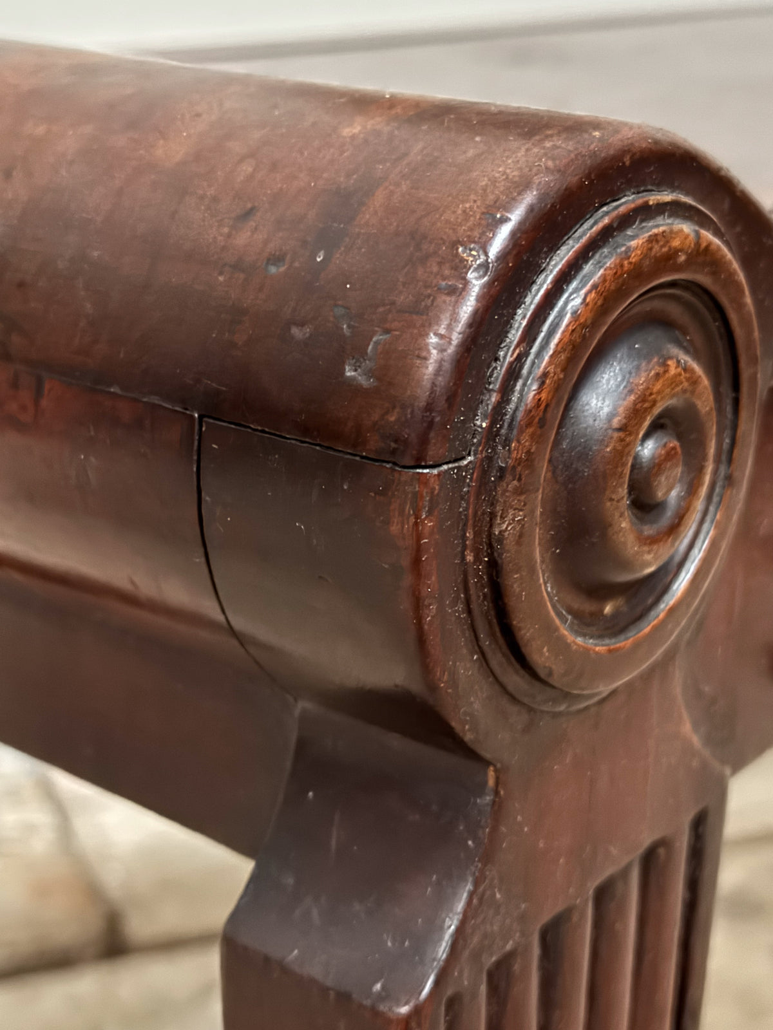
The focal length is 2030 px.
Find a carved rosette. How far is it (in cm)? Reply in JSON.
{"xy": [611, 450], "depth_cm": 24.6}
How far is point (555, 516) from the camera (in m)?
0.248
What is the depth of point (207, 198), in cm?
25.3
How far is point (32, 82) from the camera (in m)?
0.283
